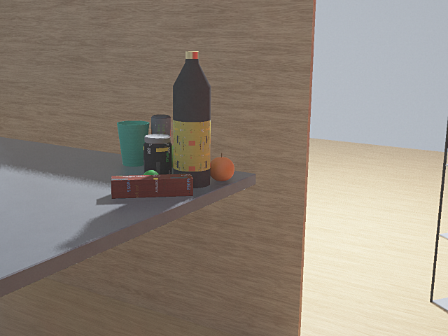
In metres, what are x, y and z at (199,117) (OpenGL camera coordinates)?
(-0.055, 0.115, -1.330)

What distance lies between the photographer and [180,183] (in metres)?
1.285

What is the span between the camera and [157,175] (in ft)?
4.292

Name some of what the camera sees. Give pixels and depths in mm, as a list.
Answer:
- cup (132,141): 1555 mm
- jar (157,154): 1407 mm

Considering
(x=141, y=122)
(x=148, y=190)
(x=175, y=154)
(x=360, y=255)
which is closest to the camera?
(x=148, y=190)

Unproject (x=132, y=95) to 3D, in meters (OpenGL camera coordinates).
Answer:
(-0.324, 0.257, -2.075)

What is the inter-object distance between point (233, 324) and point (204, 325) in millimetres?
127

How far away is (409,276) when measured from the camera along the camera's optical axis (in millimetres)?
2568

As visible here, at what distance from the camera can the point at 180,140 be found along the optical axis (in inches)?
52.87

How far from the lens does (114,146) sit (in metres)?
2.162

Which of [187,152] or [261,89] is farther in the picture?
[261,89]

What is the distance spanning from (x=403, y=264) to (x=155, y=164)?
168.3cm

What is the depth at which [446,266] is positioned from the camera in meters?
2.685

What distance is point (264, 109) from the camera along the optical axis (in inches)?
71.64

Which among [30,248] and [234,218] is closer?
[30,248]

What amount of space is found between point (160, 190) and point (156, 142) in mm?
166

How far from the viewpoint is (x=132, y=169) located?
1.550m

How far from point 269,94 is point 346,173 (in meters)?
2.811
